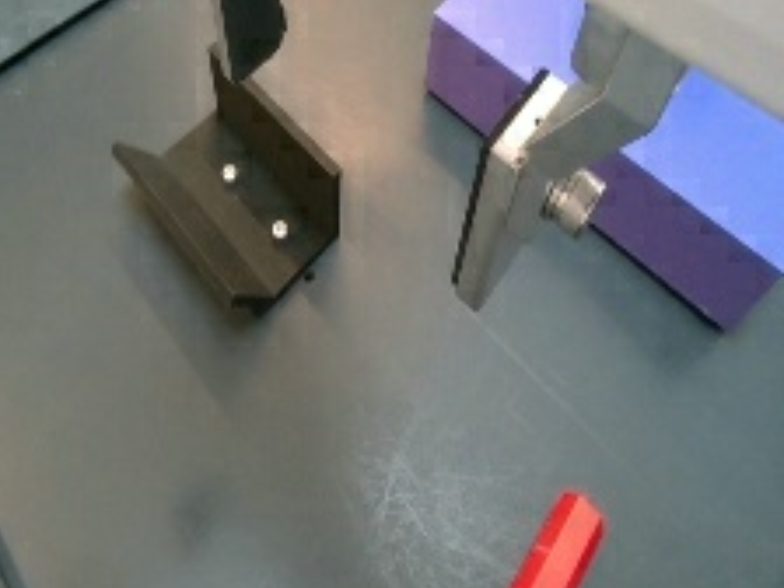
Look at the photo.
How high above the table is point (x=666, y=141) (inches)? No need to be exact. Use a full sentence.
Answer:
Measured up from the table, point (x=666, y=141) is at 2 inches.
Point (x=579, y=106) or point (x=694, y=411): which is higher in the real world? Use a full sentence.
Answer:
The one that's higher is point (x=579, y=106).
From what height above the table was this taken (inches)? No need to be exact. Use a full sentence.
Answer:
The camera is 11 inches above the table.
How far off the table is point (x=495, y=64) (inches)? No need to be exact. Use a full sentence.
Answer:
Relative to the table, the height of point (x=495, y=64) is 2 inches.
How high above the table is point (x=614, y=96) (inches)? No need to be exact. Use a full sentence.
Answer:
Relative to the table, the height of point (x=614, y=96) is 9 inches.
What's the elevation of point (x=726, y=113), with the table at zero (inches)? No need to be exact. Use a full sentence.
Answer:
Point (x=726, y=113) is 2 inches above the table.
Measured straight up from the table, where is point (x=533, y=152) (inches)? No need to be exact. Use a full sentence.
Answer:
Relative to the table, the height of point (x=533, y=152) is 8 inches.
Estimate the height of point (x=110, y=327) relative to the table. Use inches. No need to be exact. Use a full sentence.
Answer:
Relative to the table, the height of point (x=110, y=327) is 0 inches.
